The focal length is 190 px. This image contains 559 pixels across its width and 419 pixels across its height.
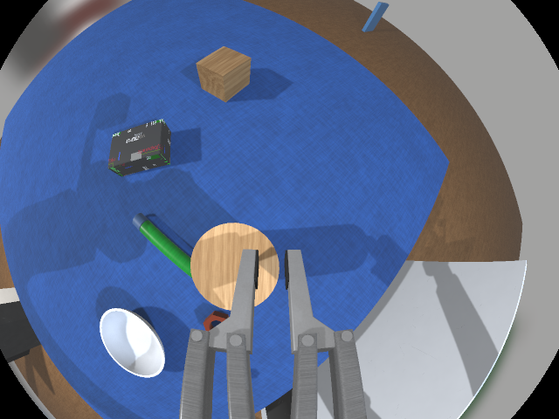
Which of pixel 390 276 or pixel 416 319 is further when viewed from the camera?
pixel 416 319

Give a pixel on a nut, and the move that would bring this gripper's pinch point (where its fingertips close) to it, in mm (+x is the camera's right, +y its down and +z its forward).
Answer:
(214, 316), offset (-59, 80, 63)

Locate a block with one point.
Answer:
(224, 72)

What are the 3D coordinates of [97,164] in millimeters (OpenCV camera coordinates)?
(-247, -61, 176)

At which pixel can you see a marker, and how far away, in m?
[162, 243], 0.165 m

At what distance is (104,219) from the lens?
0.169m

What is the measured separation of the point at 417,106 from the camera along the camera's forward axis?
1.519m

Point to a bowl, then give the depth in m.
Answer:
(132, 342), 0.145 m

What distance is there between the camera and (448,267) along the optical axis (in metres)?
0.443

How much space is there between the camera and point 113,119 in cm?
18.9

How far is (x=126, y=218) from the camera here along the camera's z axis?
0.574 ft

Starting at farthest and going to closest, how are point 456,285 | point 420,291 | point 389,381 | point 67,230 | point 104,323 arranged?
point 420,291
point 456,285
point 389,381
point 67,230
point 104,323

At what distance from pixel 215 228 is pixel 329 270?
0.475ft

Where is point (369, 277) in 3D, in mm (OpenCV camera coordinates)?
(109, 82, 209)

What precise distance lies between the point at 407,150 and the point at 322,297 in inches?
10.06

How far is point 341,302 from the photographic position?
0.651 feet

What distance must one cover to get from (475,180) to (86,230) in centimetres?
311.4

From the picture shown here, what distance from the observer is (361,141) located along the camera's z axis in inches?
9.46

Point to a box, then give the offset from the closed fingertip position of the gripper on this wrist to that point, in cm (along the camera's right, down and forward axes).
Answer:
(141, 148), offset (-14.1, -8.8, 6.1)

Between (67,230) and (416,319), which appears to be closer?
(67,230)

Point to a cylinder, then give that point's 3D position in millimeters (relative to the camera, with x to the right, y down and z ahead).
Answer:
(224, 262), at (-31, 30, 104)

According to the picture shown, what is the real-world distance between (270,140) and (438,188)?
0.963 ft

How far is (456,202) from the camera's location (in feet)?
4.546
